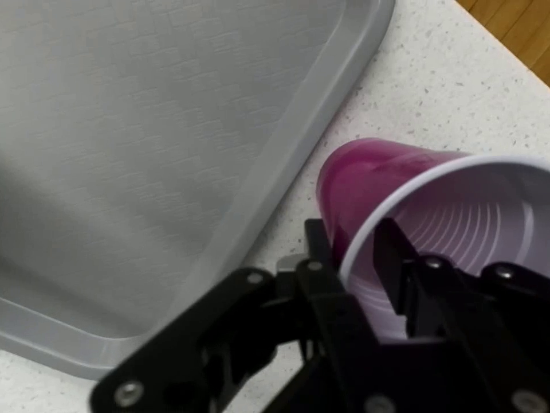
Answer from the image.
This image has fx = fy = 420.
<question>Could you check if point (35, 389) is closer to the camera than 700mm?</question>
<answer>Yes</answer>
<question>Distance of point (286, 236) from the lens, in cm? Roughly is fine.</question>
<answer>25cm or so.</answer>
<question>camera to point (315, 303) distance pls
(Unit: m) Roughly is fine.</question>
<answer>It's roughly 0.10m from the lens.</answer>
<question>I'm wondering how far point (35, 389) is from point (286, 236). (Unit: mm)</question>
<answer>Somewhere around 197mm.</answer>
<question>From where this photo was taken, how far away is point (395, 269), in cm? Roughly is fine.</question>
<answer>That's 14cm.</answer>
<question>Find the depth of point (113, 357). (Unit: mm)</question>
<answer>Its depth is about 264mm.</answer>
